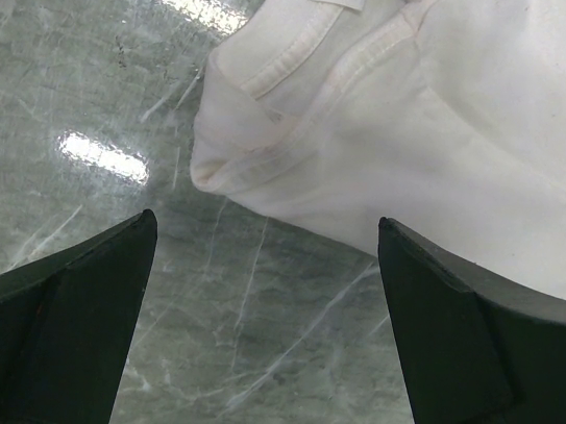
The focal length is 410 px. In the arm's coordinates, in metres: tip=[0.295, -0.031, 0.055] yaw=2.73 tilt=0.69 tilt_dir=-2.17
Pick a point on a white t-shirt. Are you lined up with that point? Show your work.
White t-shirt: pixel (448, 108)
Spot straight below the gripper: (258, 203)
Error right in the image ≈ 0.084 m
Error up in the image ≈ 0.041 m
Image right, in the arm's axes = (cos(yaw), sin(yaw)) = (cos(2.73), sin(2.73)) = (-0.916, 0.400)
Image up, in the arm's axes = (-sin(yaw), cos(yaw)) = (-0.400, -0.916)
Move = error right × image right + error up × image up = 0.084 × (-0.916, 0.400) + 0.041 × (-0.400, -0.916) = (-0.093, -0.004) m
New position = tip + move = (0.295, -0.031) + (-0.093, -0.004) = (0.202, -0.035) m
Length of the move = √((-0.093)² + (-0.004)²) = 0.093 m
Lined up (within 0.02 m)? 0.093 ≥ 0.02, so no
